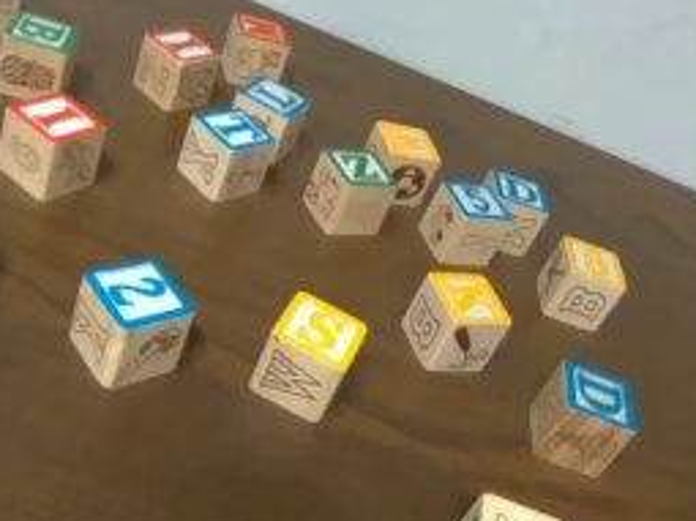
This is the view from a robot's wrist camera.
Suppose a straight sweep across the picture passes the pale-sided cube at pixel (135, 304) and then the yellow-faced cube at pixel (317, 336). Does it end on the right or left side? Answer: right
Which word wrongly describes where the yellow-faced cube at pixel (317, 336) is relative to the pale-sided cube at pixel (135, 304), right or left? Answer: left
